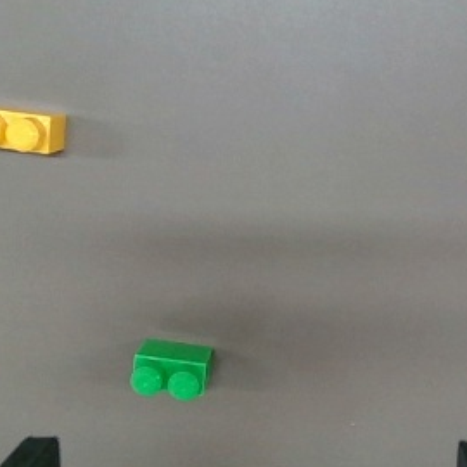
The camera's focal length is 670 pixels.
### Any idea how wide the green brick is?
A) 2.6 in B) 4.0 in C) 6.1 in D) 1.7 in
A) 2.6 in

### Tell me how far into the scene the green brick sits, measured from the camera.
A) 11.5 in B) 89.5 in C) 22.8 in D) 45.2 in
C) 22.8 in

